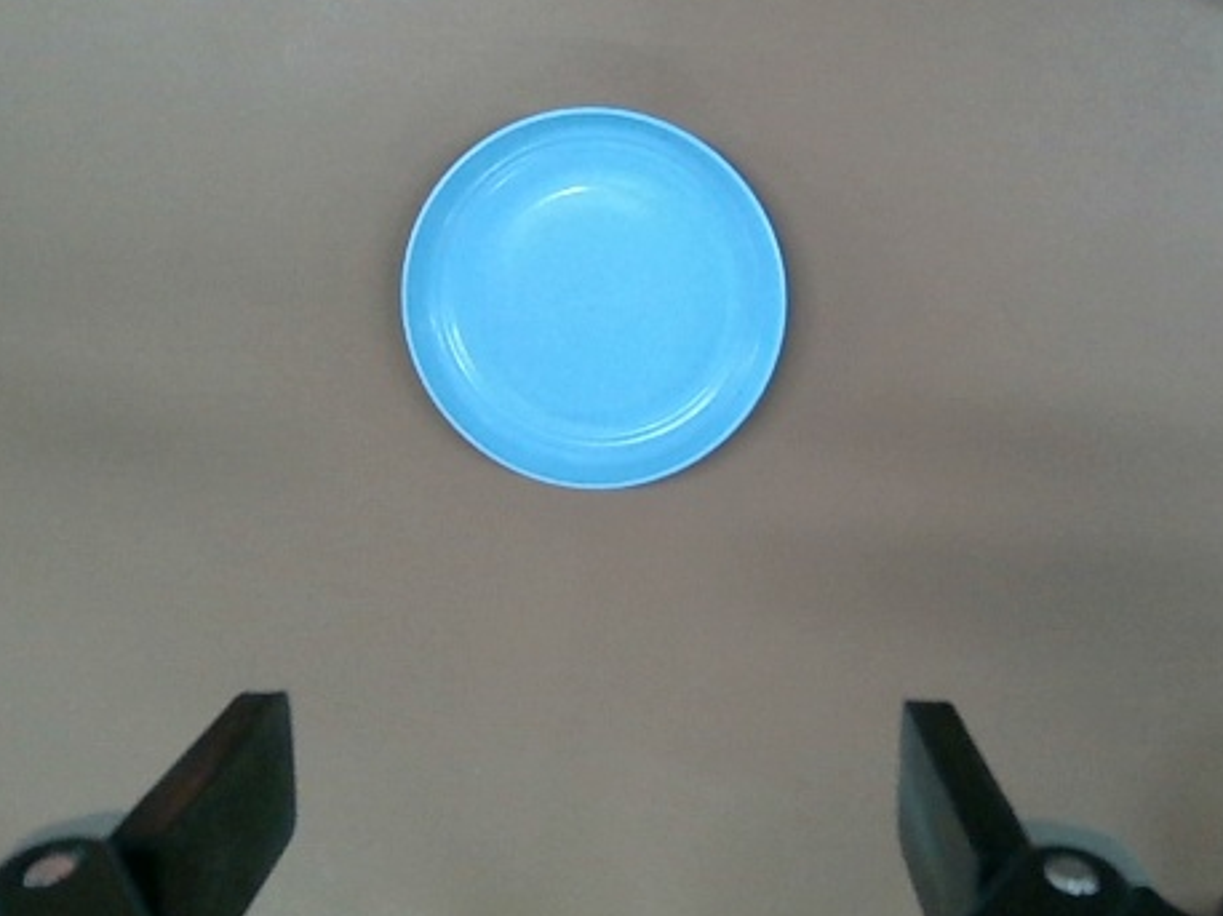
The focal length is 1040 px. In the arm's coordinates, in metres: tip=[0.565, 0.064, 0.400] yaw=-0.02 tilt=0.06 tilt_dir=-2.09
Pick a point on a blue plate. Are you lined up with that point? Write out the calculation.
Blue plate: at (591, 300)
Spot straight below the gripper: (666, 338)
Gap right in the picture ~ -0.039 m
Gap up in the picture ~ 0.021 m
Picture right, in the arm's axes = (cos(yaw), sin(yaw)) = (cos(-0.02), sin(-0.02)) = (1.000, -0.020)
Picture up, in the arm's axes = (-sin(yaw), cos(yaw)) = (0.020, 1.000)
Move = gap right * picture right + gap up * picture up = -0.039 * (1.000, -0.020) + 0.021 * (0.020, 1.000) = (-0.039, 0.022) m
New position = tip + move = (0.565, 0.064) + (-0.039, 0.022) = (0.526, 0.086) m
Distance to move = sqrt((-0.039)**2 + 0.022**2) = 0.045 m
Lined up (within 0.02 m)? 0.045 >= 0.02, so no
